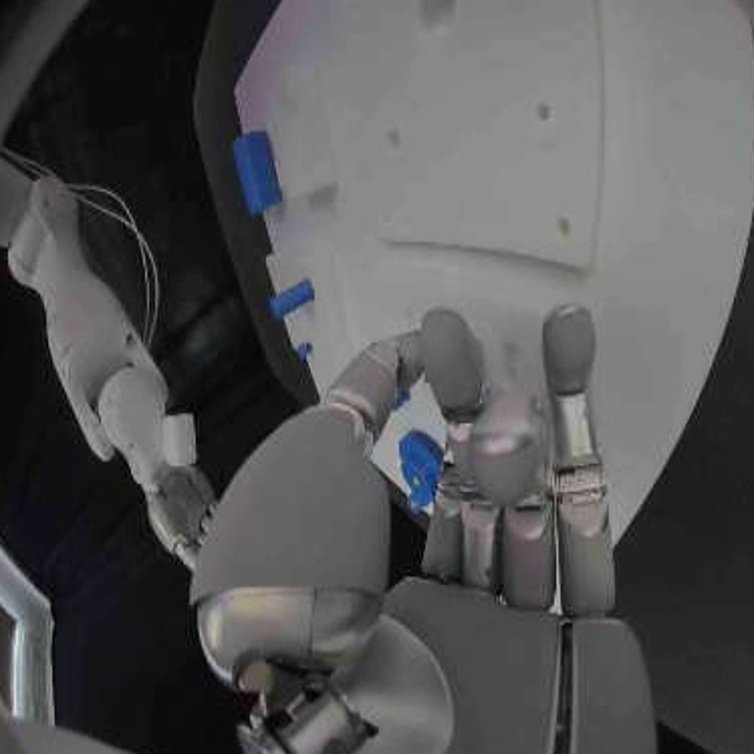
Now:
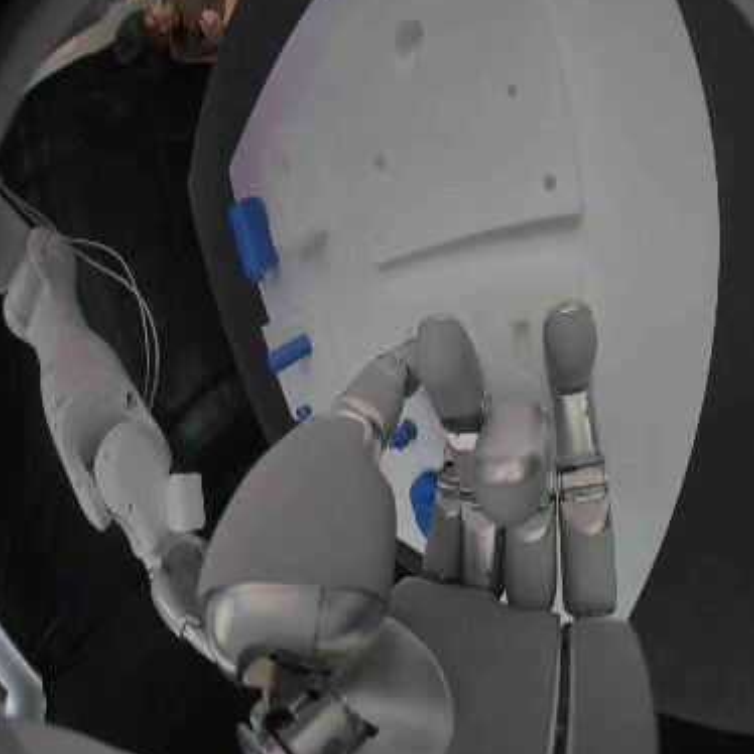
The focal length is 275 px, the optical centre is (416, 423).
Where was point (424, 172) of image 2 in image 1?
[440, 157]
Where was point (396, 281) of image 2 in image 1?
[402, 257]
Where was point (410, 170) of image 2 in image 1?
[425, 151]
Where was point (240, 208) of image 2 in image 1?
[245, 144]
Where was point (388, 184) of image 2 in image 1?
[400, 159]
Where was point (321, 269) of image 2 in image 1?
[328, 223]
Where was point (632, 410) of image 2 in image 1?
[612, 443]
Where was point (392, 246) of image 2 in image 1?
[400, 224]
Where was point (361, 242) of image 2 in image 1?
[370, 209]
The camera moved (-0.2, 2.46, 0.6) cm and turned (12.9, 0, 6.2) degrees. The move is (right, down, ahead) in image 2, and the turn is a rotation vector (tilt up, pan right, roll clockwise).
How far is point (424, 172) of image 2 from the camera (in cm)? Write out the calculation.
Match in image 1: (440, 157)
Lens distortion: too large to triangulate
Depth by eye ≈ 10.2 cm
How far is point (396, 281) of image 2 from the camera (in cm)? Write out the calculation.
Match in image 1: (402, 257)
Lens distortion: too large to triangulate
Depth by eye ≈ 14.2 cm
